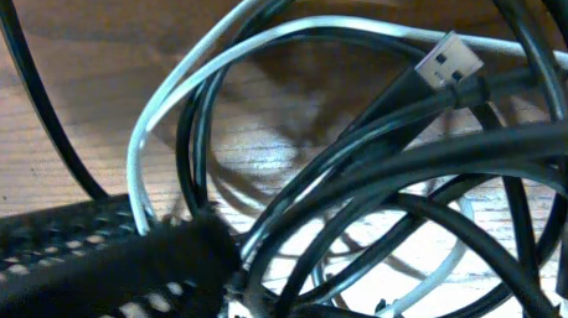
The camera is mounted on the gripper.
What gripper opening do I need for the USB plug at 449,61? Give it in inches. -> 0.5 inches
How far back from the lens is the USB plug at 449,61? Give it in inches. -> 3.9 inches
